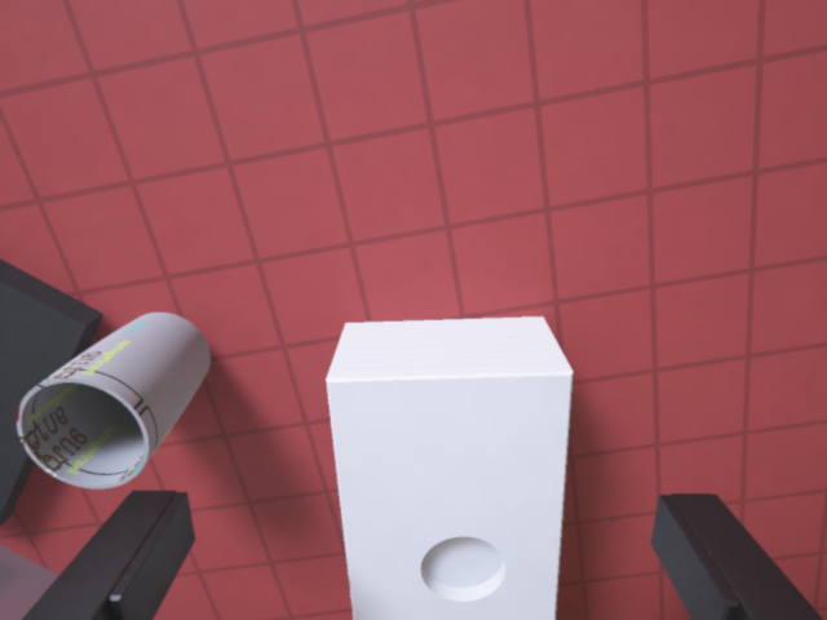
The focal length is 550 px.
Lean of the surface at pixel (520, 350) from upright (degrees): 0
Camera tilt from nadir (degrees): 21
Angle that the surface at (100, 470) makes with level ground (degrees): 90
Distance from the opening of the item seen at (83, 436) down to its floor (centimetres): 4.2
